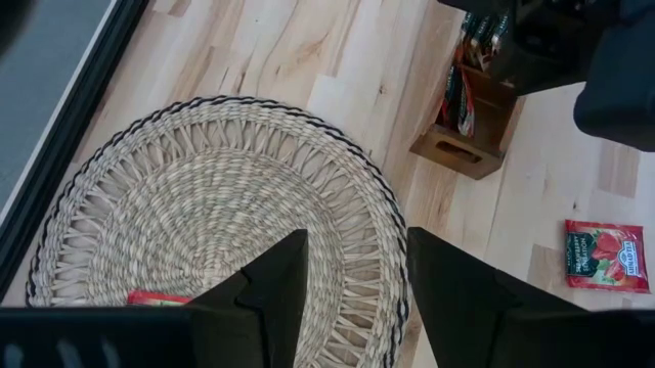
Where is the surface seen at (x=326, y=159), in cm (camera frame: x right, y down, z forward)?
(-0.3, -2.7, 33.7)

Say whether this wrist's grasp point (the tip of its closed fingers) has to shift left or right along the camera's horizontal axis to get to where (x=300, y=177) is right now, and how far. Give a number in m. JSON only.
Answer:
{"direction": "left", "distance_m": 0.040}

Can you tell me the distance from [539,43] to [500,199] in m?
0.190

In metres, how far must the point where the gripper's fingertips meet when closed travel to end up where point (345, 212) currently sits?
0.217

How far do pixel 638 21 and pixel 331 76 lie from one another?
269mm

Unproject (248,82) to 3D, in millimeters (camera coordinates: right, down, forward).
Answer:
(-90, -115, 364)

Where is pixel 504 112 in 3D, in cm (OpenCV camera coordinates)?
(17.4, -7.4, 32.9)

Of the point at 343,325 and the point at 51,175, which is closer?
the point at 343,325

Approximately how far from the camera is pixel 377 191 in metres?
0.329

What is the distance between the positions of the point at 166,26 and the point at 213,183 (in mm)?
203

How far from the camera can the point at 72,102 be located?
13.65 inches

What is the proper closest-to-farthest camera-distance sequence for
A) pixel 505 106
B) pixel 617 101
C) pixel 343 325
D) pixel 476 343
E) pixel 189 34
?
1. pixel 476 343
2. pixel 617 101
3. pixel 343 325
4. pixel 505 106
5. pixel 189 34

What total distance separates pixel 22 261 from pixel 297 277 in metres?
0.378

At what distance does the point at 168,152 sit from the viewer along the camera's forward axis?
1.123 ft

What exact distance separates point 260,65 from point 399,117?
0.537ft

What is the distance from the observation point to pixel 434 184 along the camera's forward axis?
33.4 cm

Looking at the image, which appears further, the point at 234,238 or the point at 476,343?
the point at 234,238

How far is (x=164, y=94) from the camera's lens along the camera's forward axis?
36.2 cm

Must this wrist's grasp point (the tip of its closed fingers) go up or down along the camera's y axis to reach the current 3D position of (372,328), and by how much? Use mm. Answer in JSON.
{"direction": "down", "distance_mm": 111}

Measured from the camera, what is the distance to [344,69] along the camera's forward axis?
1.199 feet

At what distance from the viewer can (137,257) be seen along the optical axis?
31.8 cm

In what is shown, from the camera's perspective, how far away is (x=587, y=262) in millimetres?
310

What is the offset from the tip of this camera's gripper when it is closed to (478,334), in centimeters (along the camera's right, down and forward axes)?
(1.9, 1.0, -4.5)

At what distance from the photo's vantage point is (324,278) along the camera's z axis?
312 mm

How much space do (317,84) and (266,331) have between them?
0.332 meters

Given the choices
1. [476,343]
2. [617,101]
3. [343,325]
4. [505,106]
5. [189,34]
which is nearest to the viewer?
[476,343]

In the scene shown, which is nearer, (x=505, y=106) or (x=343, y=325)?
(x=343, y=325)
